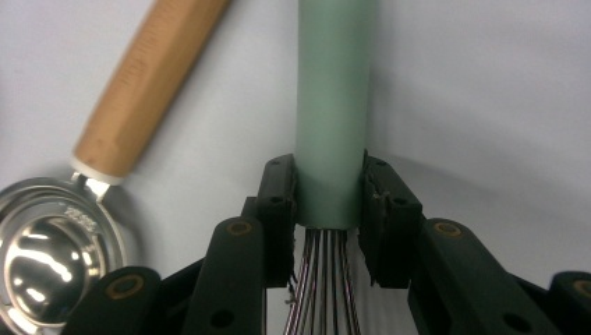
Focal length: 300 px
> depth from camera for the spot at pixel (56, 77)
The depth is 13.1 centimeters.
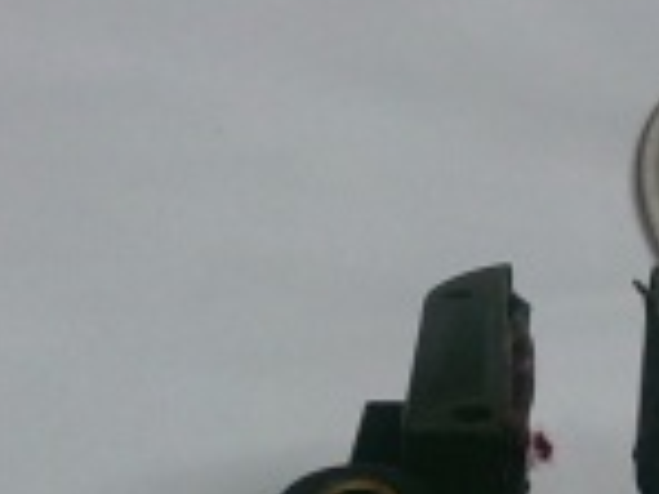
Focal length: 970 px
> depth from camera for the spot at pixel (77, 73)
The depth is 21.9 centimeters.
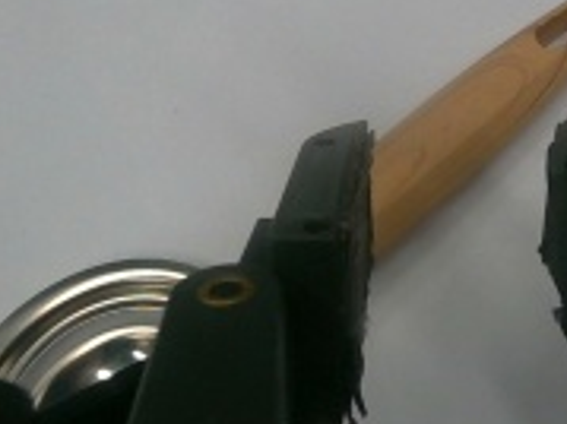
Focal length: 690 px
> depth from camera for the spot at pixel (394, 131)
The depth is 17.0 centimeters.
